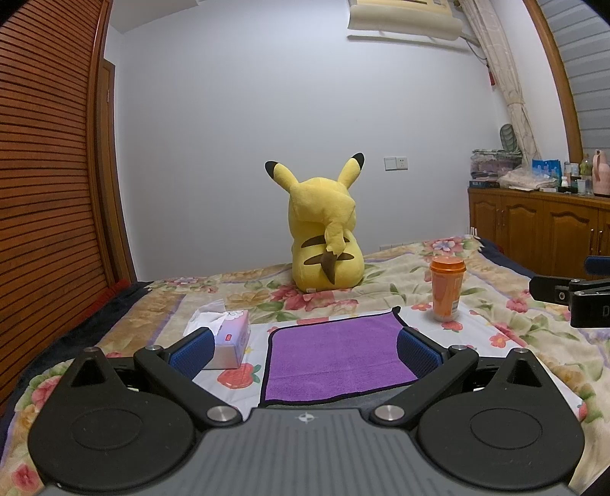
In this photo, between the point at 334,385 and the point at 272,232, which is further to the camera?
the point at 272,232

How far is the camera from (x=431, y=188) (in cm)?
188.3

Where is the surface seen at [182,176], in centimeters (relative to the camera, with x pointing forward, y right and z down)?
(175.1, -86.8, -60.3)

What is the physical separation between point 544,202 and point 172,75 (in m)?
2.53

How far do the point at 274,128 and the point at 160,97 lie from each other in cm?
90.7

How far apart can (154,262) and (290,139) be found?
1310mm

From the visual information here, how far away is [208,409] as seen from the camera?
2.38 inches

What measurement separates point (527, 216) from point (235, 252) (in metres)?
1.90

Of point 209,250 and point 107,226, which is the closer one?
point 107,226

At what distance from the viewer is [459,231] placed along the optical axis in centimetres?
197.4

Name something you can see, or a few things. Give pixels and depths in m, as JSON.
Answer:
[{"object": "tissue box", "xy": [225, 340], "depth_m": 0.496}, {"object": "orange lidded cup", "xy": [447, 288], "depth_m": 0.554}, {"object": "purple towel", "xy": [336, 355], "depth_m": 0.511}, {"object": "white strawberry-print cloth", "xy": [473, 332], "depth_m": 0.513}, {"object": "wooden cabinet", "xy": [541, 225], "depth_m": 1.170}, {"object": "yellow plush toy", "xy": [324, 237], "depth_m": 0.850}]

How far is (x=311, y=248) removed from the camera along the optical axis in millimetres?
889

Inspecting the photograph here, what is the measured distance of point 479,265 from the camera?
93.9 cm

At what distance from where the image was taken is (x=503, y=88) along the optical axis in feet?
4.49

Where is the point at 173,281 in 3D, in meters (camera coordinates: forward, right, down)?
(1.064, -0.550, 0.073)

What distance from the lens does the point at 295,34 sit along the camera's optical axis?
154.2 cm

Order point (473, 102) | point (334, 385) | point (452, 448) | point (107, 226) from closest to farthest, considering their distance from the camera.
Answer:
point (452, 448) → point (334, 385) → point (107, 226) → point (473, 102)

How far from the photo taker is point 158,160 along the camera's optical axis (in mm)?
1705
